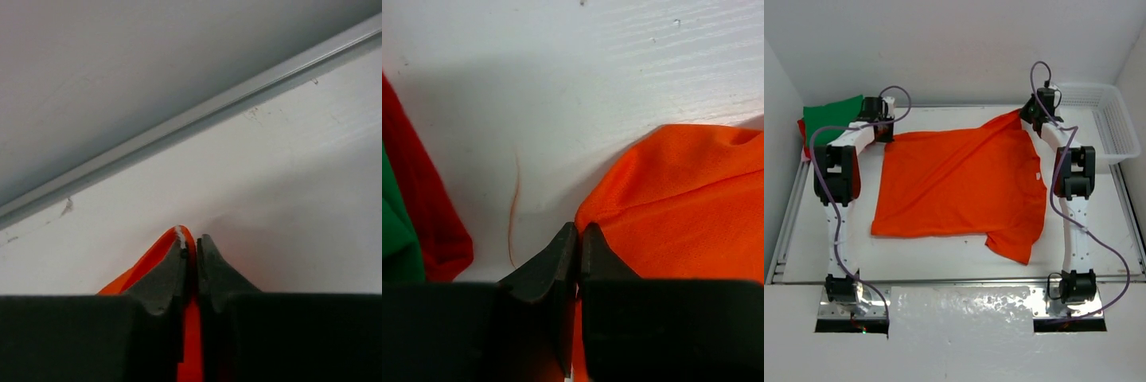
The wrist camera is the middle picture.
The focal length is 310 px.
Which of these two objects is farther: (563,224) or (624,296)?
(563,224)

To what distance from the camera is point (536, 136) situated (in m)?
0.15

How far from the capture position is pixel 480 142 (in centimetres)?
15.0

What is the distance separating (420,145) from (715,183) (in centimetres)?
13.8

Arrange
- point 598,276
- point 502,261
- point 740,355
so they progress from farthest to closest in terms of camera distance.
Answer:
point 502,261 → point 598,276 → point 740,355

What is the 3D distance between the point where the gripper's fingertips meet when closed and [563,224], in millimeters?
11

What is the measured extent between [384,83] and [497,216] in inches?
3.10

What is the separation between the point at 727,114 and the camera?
0.14 meters

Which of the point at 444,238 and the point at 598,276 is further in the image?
the point at 444,238

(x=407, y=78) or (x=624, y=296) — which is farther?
(x=407, y=78)

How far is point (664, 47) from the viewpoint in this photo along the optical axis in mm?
136

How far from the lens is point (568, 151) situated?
0.486 ft

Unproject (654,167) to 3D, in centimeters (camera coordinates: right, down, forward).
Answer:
(3.7, -1.1, 14.0)

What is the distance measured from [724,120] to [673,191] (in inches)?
1.63

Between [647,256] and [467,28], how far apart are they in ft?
0.43

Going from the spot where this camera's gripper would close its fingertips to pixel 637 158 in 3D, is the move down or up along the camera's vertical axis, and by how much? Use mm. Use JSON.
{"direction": "up", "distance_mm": 33}

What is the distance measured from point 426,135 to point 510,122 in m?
0.04

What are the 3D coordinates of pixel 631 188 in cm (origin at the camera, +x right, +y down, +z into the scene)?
(2.7, -0.1, 14.3)

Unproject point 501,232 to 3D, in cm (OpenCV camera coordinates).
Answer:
(-3.6, 2.1, 15.8)

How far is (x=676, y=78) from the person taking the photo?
0.14 m

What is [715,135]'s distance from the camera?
0.14 m

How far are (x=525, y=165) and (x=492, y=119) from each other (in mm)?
26

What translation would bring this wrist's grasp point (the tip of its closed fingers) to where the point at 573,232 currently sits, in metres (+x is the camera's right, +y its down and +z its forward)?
(-0.004, -0.002, -0.021)

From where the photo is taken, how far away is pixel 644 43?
13.7 cm

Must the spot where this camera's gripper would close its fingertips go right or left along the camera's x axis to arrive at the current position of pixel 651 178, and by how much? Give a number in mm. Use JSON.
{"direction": "right", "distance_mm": 32}

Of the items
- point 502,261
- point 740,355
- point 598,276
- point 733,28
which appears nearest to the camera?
point 740,355

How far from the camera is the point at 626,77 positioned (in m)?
0.14
